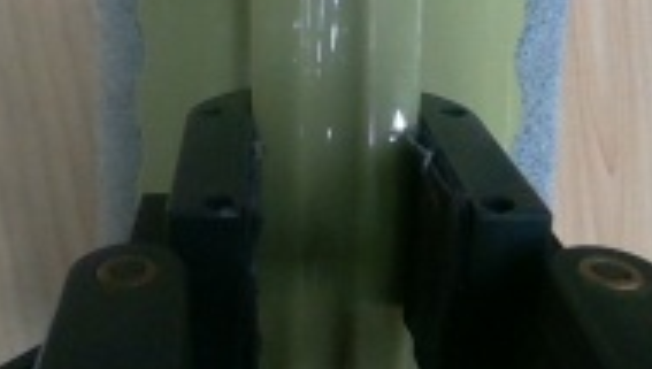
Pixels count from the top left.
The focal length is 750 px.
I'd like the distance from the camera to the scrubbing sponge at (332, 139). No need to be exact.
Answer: The camera is 9 cm from the scrubbing sponge at (332, 139).
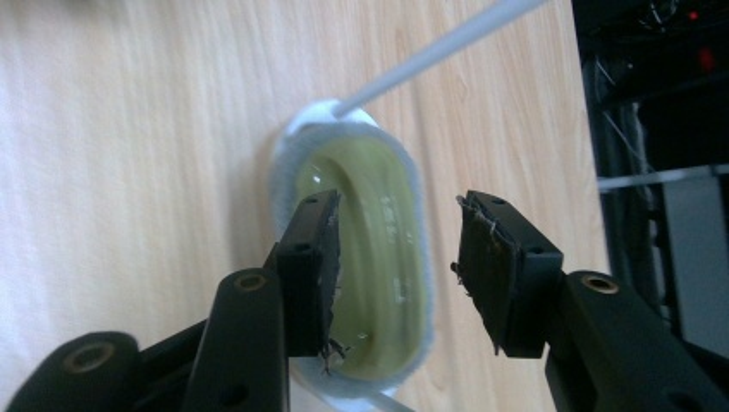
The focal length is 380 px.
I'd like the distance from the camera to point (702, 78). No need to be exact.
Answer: The camera is 150 cm from point (702, 78).
